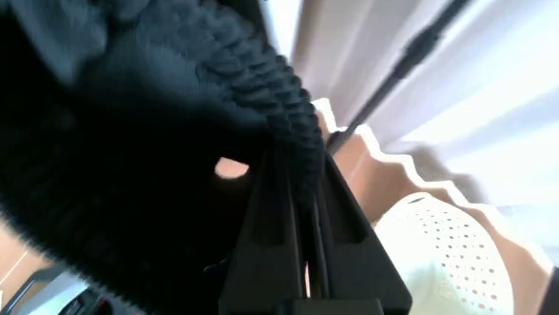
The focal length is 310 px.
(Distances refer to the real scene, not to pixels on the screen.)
The straight-line distance between point column 520, row 310 and point column 510, row 257 is 188 millimeters.
The z-distance from the camera to point column 446, row 292 is 1047 millimeters.
Looking through the camera, point column 510, row 257 is about 1206 millimeters away.
Between point column 520, row 310 and point column 544, row 95, the one more in the foreground is point column 544, row 95.
